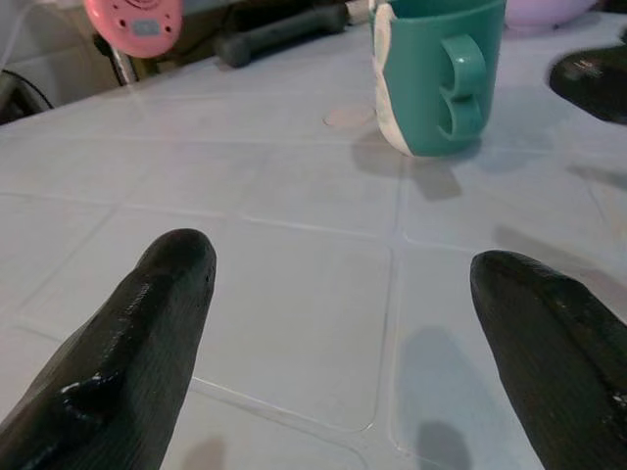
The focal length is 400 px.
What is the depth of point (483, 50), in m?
0.22
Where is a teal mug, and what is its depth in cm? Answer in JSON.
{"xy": [436, 46], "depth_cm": 21.5}
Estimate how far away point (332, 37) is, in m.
0.59
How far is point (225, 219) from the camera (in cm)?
26.1
